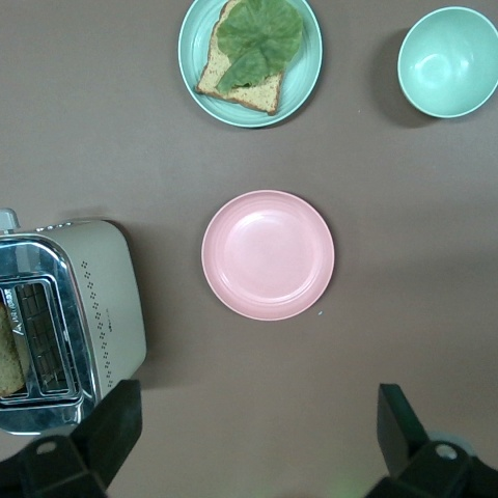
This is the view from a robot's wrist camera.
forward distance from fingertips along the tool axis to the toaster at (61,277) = 11.6 inches
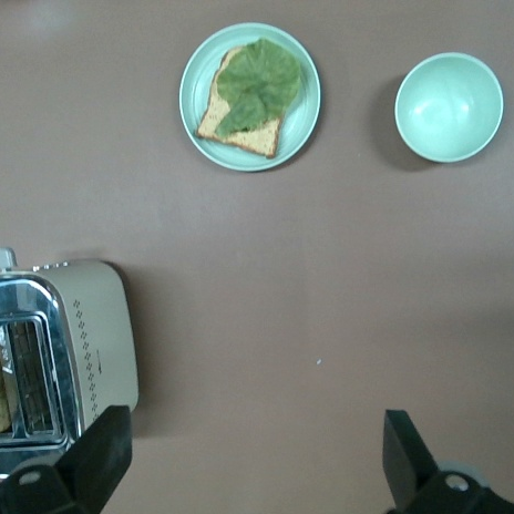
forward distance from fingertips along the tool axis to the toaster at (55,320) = 12.8 inches
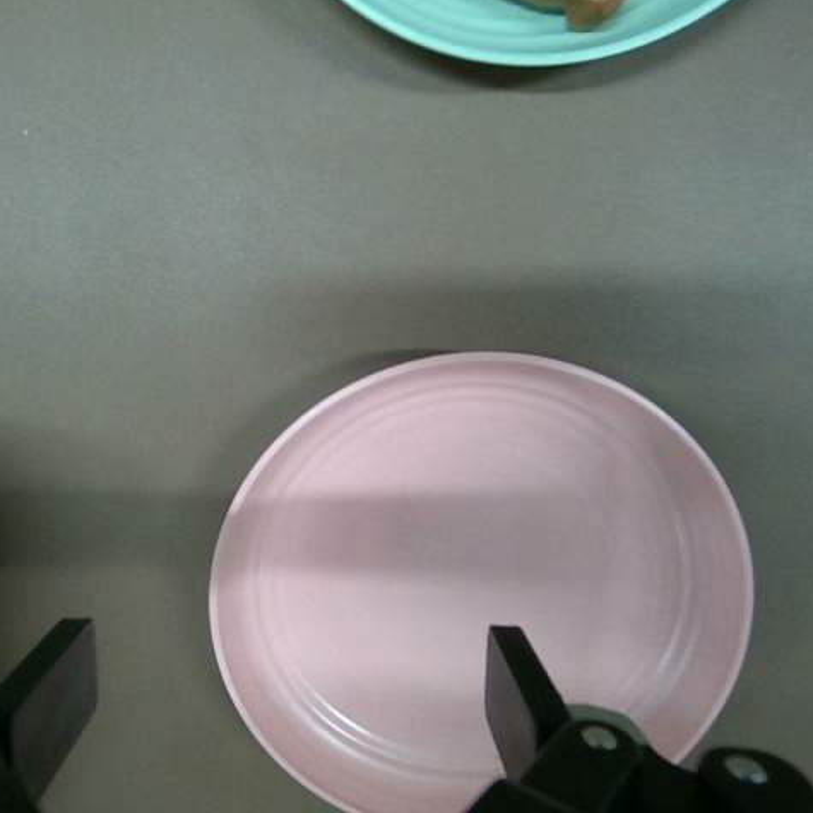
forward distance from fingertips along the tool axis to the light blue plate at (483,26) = 2.6 inches
